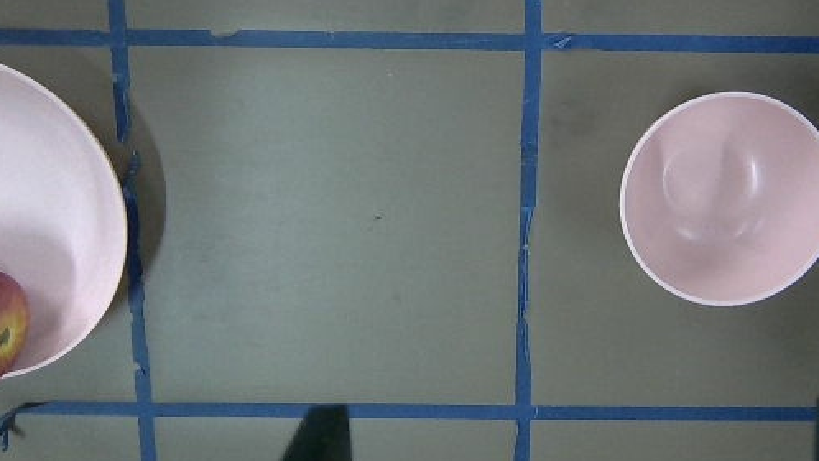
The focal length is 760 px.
Input: If the gripper is at the image centre, which way, left or right, must it move in the image to get away from the apple?
Output: right
Input: Is a small leftward camera yaw a good way to centre the apple?
Output: yes
